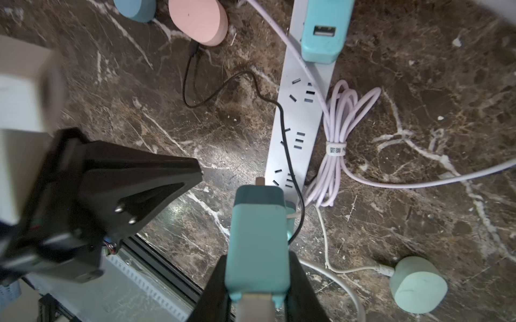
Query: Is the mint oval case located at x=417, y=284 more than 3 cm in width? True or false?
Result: true
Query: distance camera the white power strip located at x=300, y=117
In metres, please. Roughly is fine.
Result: about 0.17 m
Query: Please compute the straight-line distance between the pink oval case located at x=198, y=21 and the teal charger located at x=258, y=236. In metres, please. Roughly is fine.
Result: about 0.20 m
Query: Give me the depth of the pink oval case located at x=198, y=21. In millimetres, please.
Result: about 178 mm
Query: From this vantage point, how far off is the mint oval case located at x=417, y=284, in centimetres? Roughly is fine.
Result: about 19 cm
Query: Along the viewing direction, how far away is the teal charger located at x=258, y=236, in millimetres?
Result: about 78 mm
